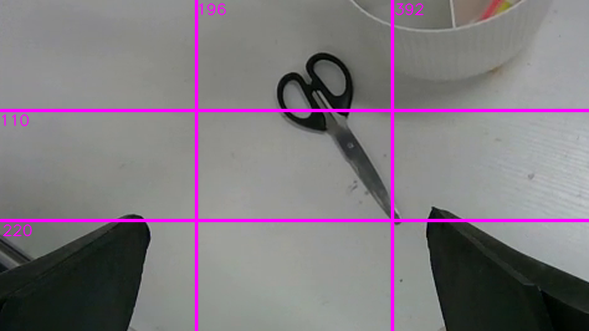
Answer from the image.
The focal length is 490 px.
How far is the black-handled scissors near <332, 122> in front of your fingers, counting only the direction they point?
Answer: 7.8 inches.
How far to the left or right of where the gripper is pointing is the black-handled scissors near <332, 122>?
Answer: Right: 1.2 inches.
